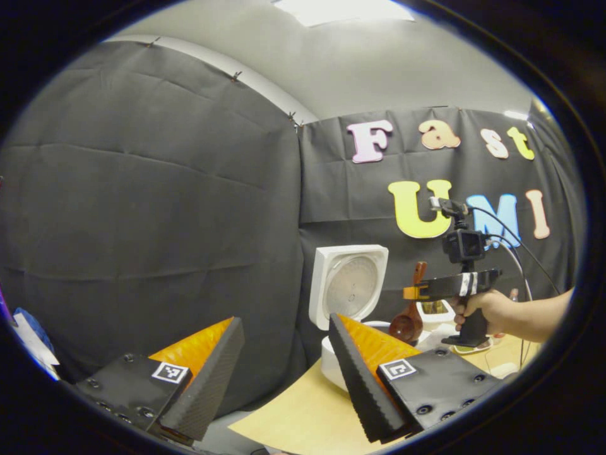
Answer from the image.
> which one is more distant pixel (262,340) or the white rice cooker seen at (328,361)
Pixel (262,340).
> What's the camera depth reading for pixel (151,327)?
44.6 cm.
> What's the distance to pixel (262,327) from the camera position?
88.9 cm.
